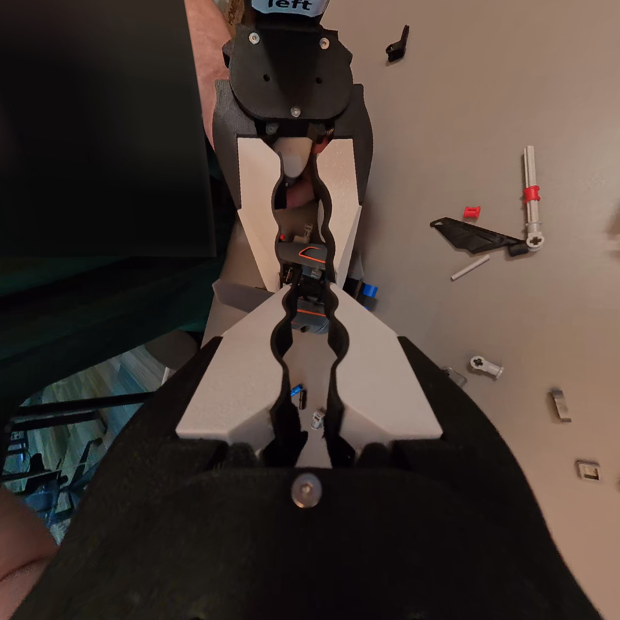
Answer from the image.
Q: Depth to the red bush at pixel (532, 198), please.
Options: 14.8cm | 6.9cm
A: 14.8cm
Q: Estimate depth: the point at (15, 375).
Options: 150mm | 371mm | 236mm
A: 236mm
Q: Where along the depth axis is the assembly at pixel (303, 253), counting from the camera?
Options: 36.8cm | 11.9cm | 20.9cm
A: 20.9cm
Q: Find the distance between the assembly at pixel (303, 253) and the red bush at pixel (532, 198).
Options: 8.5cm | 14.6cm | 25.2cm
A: 14.6cm
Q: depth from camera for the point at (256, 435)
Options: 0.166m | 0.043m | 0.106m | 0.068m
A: 0.068m
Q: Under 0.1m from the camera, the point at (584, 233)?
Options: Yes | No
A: No
